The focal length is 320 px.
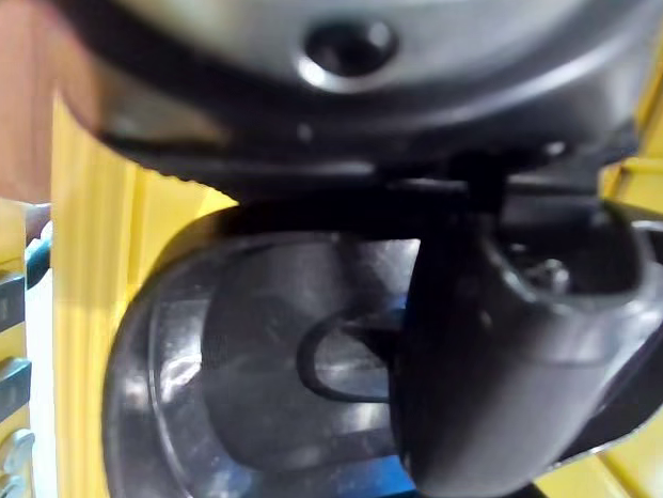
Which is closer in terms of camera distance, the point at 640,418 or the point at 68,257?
the point at 640,418

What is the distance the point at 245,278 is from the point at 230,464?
0.066 metres

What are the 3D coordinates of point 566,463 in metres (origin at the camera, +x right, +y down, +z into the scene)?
(0.099, 0.090, 0.125)

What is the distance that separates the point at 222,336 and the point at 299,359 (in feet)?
0.079

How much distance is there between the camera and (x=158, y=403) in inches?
3.38

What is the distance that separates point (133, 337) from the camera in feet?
0.240

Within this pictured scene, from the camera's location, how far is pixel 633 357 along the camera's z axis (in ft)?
0.415

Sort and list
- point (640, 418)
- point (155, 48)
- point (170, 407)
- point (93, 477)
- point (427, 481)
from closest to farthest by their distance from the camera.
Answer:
point (155, 48) → point (427, 481) → point (170, 407) → point (640, 418) → point (93, 477)

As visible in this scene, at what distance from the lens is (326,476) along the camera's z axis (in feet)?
0.360

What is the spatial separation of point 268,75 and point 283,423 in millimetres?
101

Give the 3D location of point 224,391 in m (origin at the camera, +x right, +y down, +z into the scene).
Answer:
(-0.032, 0.044, 0.096)

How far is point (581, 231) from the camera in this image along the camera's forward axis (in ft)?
0.172

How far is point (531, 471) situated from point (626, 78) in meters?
0.068

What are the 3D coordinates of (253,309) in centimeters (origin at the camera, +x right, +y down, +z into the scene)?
(-2.2, 1.7, 8.9)

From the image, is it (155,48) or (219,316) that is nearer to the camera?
(155,48)

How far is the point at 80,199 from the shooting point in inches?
7.35

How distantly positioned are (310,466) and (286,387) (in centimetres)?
3.5

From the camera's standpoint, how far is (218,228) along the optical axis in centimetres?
6.9

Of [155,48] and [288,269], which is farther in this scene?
[288,269]

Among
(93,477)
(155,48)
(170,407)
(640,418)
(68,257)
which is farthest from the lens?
(93,477)

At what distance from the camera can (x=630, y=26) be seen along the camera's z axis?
0.131 ft

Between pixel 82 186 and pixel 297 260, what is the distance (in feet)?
0.547

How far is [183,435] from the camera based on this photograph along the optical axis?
9.3 centimetres
